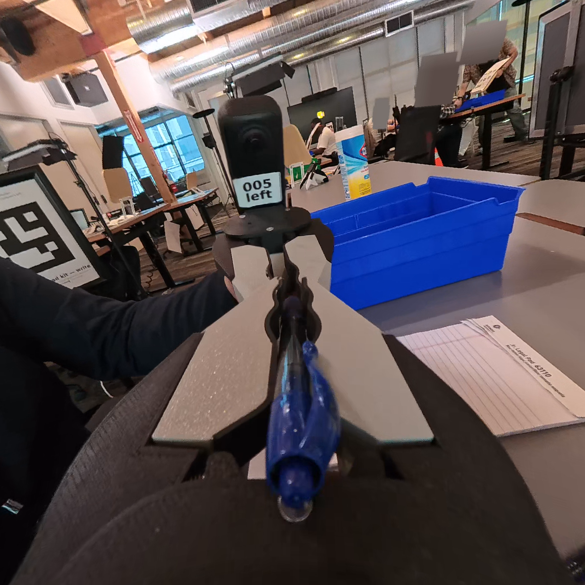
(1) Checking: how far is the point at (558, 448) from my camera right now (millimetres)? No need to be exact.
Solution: 177 mm
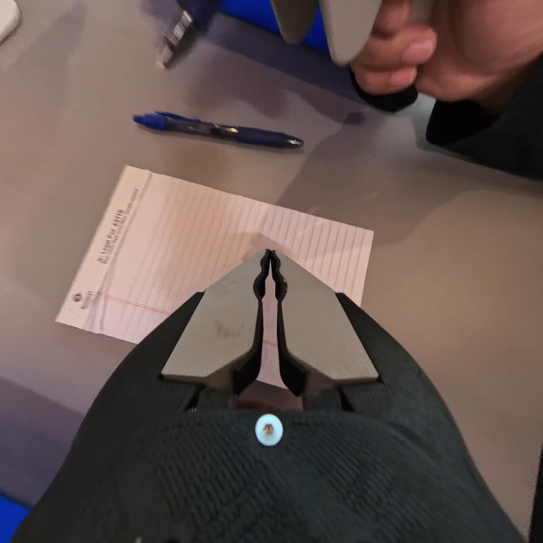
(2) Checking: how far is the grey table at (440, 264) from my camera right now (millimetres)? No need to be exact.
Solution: 178 mm
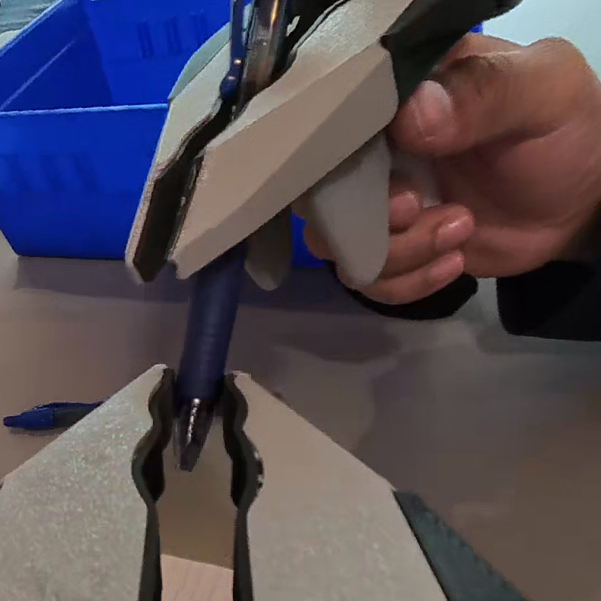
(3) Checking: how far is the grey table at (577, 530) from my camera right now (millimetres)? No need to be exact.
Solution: 235 mm
